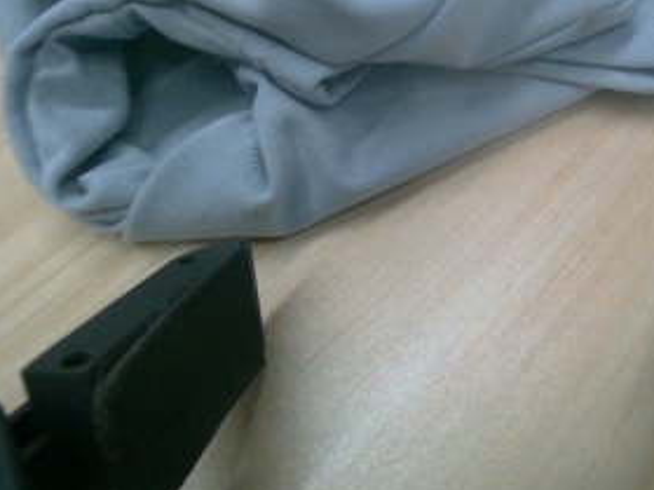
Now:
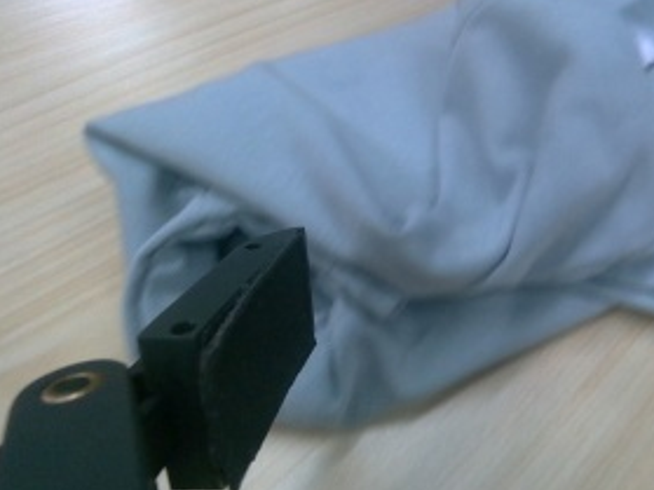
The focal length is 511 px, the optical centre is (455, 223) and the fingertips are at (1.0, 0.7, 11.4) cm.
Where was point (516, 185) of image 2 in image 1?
out of view
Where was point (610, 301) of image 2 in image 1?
[582, 87]
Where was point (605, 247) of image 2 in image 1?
[568, 1]
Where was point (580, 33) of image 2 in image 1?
out of view
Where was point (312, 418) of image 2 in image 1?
[240, 218]
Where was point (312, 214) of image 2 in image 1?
out of view
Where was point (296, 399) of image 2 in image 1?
[214, 196]
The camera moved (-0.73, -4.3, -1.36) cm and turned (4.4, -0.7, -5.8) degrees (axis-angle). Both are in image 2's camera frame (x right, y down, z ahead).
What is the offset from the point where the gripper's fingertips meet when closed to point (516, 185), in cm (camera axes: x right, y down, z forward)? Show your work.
Same point in image 1: out of view, so can't triangulate
Estimated depth ≈ 10.3 cm
Right of the camera = (x - centre x) · depth / focal length = (516 - 455) · 10.3 / 511 = 1.2 cm
Down from the camera = (y - centre y) · depth / focal length = (185 - 223) · 10.3 / 511 = -0.8 cm
Offset = (right, down, depth) - fingertips = (1.2, -0.8, 10.3) - (1.0, 0.7, 11.4) = (0.2, -1.5, -1.1) cm
Between the fingers? maybe
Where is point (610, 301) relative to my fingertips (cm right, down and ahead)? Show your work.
Same point in image 1: (582, 87)
Lens distortion: small
Corrected for the turn = (582, 87) rotated by (-4.4, 0.7, 5.8) degrees = (597, 141)
Parallax in y = 141 - 301 = -160 px
Pixels from centre = 141 - 223 = -82 px
Depth = (focal length · move down - pixels from centre · move ahead) / parallax = (511 · (-4.3) - (-82) · (-1.36)) / (-160) = (-2197.3 - 111.52) / (-160) = -2308.82 / (-160) = 14.4 cm
Right of the camera = (x - centre x) · depth / focal length = (610 - 455) · 14.4 / 511 = 4.4 cm
Down from the camera = (y - centre y) · depth / focal length = (301 - 223) · 14.4 / 511 = 2.2 cm
Offset = (right, down, depth) - fingertips = (4.4, 2.2, 14.4) - (1.0, 0.7, 11.4) = (3.4, 1.5, 3.0) cm
Between the fingers? no
